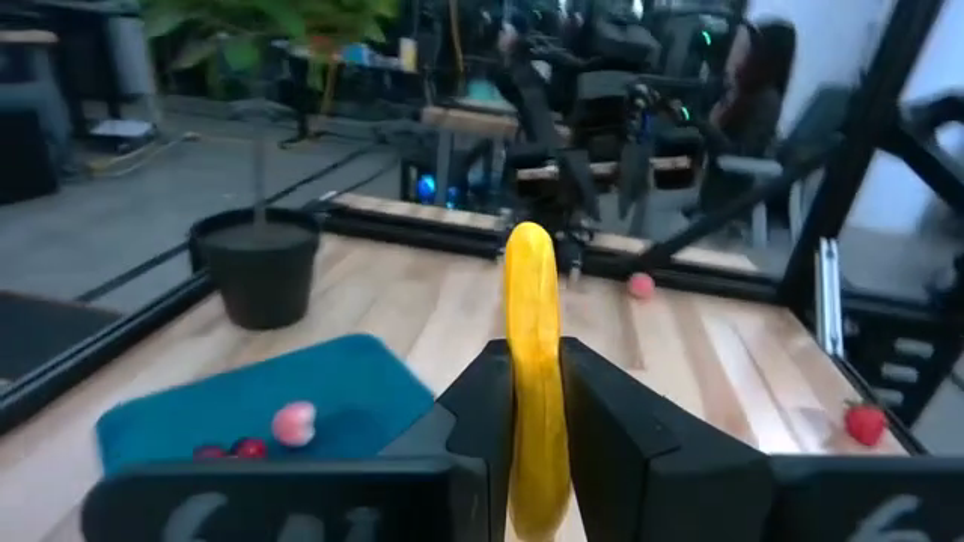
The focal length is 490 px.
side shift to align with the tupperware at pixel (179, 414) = left: 22 cm
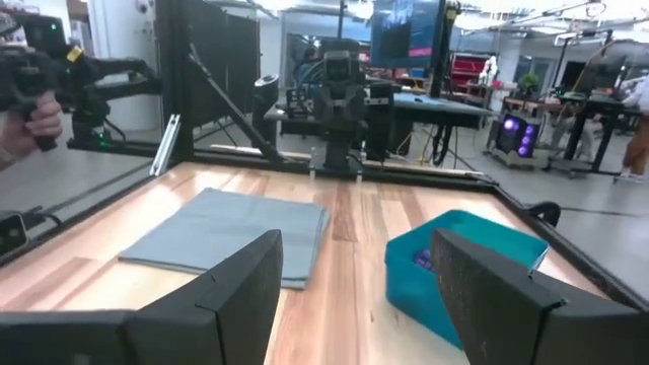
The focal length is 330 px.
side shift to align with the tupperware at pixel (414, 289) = right: 8 cm
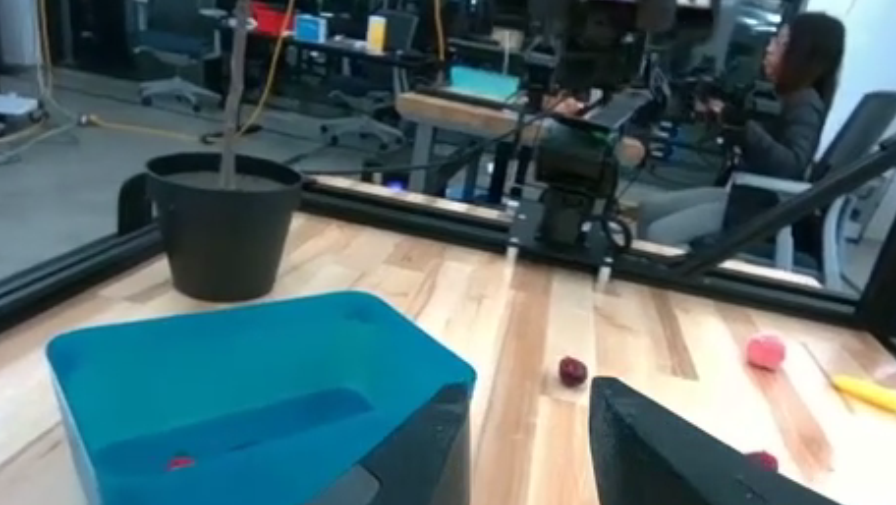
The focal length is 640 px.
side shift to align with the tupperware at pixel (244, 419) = left: 15 cm
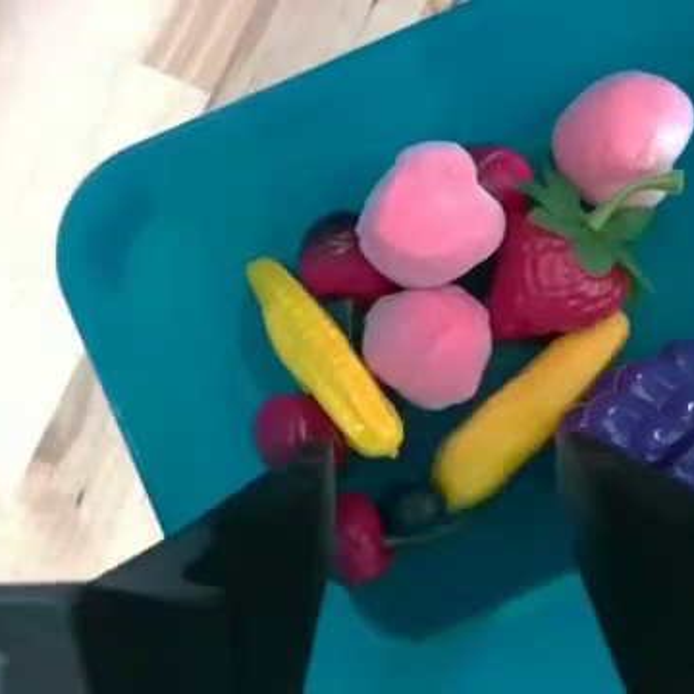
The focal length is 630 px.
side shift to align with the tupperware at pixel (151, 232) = left: 5 cm
